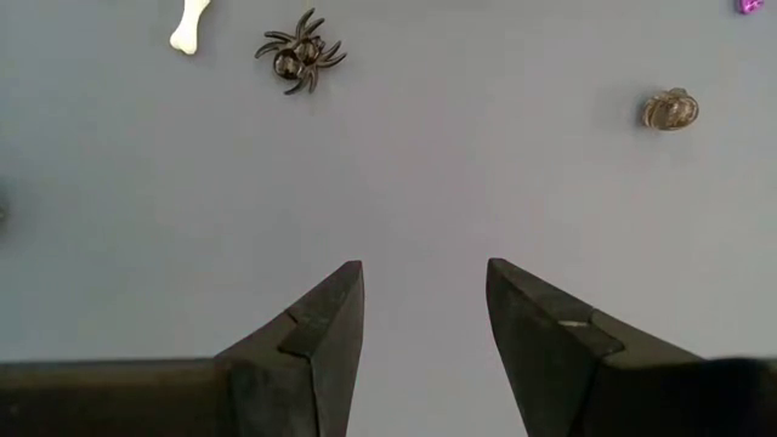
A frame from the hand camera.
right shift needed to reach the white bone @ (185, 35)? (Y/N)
N
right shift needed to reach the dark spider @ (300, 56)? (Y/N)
N
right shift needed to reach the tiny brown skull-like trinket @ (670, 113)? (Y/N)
Y
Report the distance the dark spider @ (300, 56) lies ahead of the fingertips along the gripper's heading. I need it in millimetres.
75 mm
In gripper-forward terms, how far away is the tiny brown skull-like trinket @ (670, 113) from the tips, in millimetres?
95 mm
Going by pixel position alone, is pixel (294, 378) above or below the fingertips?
below
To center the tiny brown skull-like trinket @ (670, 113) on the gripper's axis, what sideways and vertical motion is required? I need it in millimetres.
124 mm to the right / 37 mm up
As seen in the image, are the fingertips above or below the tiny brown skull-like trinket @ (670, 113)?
below
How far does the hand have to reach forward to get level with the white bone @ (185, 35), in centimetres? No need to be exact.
7 cm
